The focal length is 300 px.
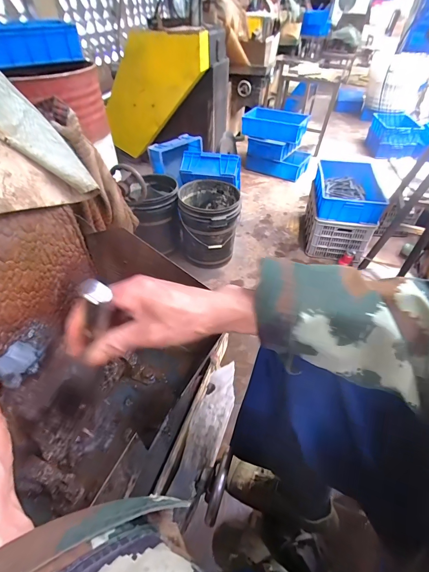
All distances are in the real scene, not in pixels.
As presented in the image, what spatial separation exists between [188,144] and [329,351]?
221.4cm

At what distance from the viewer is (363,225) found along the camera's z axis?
1.812 meters

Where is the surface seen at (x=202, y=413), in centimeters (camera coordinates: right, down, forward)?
(-2.0, 22.3, 51.6)

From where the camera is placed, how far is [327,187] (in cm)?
206.4

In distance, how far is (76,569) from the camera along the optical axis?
0.163 metres

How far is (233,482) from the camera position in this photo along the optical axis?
0.647 metres

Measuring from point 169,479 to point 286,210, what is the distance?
7.858ft

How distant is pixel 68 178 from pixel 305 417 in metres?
0.485

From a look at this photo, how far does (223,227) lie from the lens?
5.544 feet

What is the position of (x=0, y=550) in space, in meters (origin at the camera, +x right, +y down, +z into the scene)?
(-0.117, 0.144, 0.161)

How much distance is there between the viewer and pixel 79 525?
17.5 cm

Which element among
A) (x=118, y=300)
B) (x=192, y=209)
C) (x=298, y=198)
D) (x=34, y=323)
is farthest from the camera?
(x=298, y=198)

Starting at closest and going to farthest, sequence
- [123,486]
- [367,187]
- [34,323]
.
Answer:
[123,486] → [34,323] → [367,187]

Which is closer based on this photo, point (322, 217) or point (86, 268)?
point (86, 268)

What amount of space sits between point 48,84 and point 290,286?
1.683 meters

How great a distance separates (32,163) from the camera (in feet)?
1.447

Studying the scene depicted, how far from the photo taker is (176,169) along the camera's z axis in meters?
2.115

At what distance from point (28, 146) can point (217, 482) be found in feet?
1.929

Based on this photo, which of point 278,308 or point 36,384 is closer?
point 278,308

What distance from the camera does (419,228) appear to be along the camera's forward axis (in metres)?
1.676

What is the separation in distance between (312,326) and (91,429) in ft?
1.414

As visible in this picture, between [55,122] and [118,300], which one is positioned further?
[55,122]

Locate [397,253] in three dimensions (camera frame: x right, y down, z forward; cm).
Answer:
(138.4, -24.2, 223.6)
